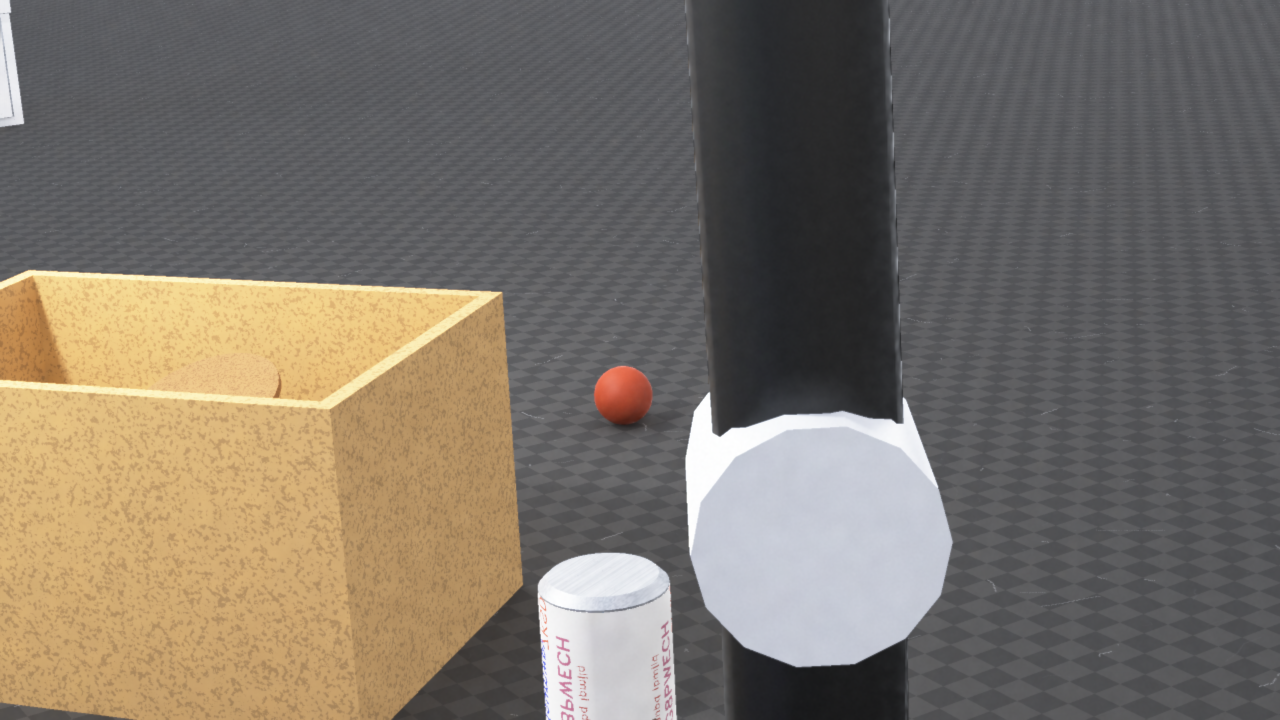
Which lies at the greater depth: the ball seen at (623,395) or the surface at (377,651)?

The ball seen at (623,395).

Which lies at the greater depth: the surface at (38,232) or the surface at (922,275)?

The surface at (38,232).

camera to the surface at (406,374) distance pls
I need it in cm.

Roughly 102.6 cm.

